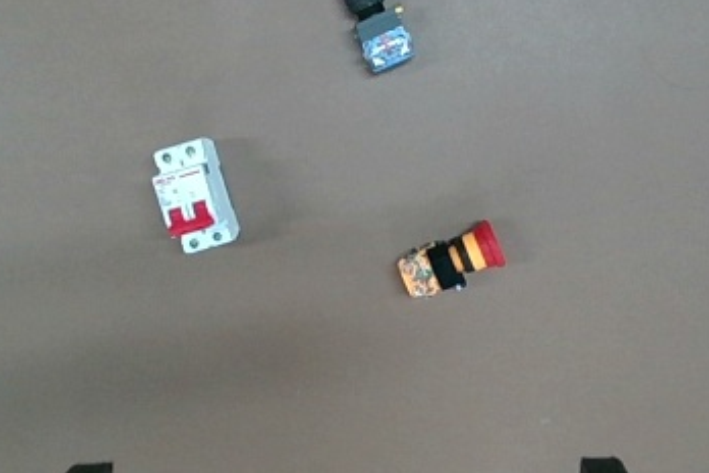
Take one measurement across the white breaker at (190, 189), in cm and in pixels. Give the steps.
Physical span ≈ 7.6 cm
Edges: (177, 146), (208, 248)
Span in pixels = √((208 − 177)² + (248 − 146)²) = 107 px
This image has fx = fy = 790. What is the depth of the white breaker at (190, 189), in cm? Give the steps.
Distance from the camera = focal length × physical span ÷ span in pixels = 790 × 7.6 ÷ 107 = 56.1 cm
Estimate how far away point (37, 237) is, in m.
0.604
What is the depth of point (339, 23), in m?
0.597
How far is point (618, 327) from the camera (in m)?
0.629
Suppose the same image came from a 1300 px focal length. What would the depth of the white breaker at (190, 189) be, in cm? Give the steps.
Distance from the camera = focal length × physical span ÷ span in pixels = 1300 × 7.6 ÷ 107 = 92.3 cm
